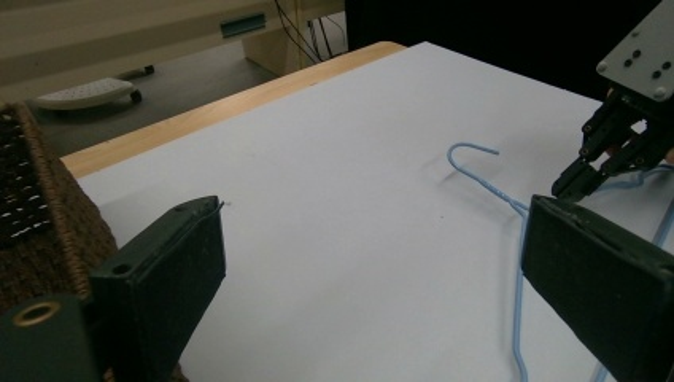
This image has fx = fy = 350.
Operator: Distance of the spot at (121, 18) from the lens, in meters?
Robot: 1.17
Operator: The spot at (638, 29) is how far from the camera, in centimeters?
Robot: 26
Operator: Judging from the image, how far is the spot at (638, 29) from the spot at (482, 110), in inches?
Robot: 9
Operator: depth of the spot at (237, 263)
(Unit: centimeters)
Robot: 30
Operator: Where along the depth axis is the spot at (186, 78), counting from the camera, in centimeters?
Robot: 187
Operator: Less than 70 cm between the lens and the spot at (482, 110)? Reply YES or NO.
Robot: YES
